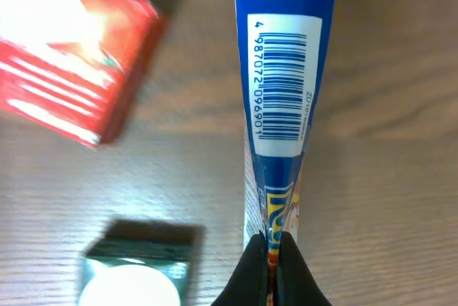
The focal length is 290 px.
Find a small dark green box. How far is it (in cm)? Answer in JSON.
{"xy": [135, 272], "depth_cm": 17.3}
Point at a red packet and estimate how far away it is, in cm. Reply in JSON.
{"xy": [71, 43], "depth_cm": 14.5}
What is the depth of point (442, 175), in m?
0.216
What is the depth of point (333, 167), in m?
0.205
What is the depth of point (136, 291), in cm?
17.6
